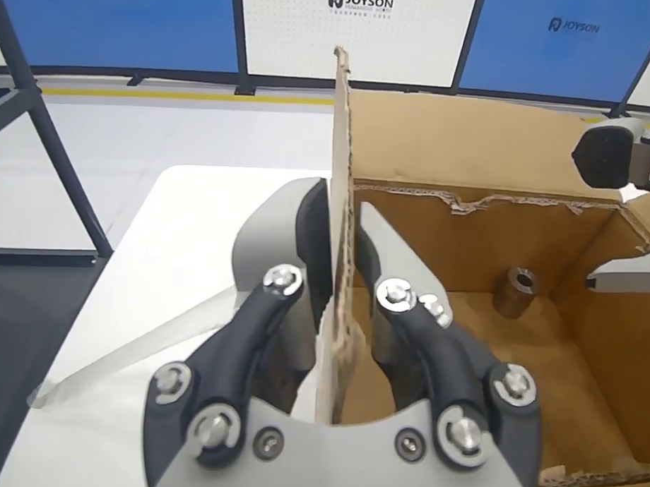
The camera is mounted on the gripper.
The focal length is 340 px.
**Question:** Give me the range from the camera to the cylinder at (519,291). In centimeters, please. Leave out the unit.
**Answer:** 35.5

